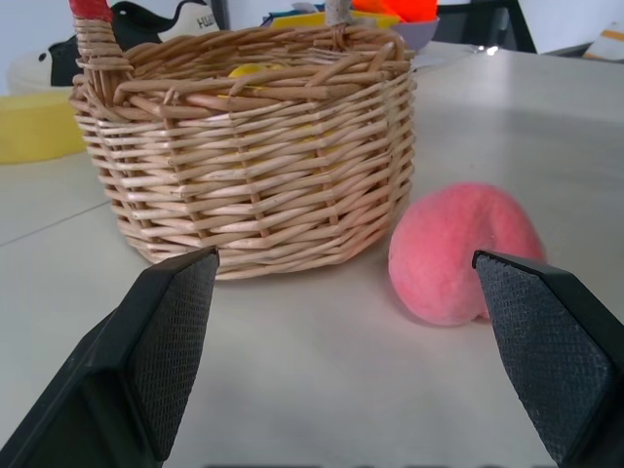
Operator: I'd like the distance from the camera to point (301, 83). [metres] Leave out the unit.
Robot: 0.16
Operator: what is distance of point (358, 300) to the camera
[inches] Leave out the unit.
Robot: 8
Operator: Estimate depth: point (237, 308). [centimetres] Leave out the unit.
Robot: 20
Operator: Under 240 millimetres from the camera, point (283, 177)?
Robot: yes
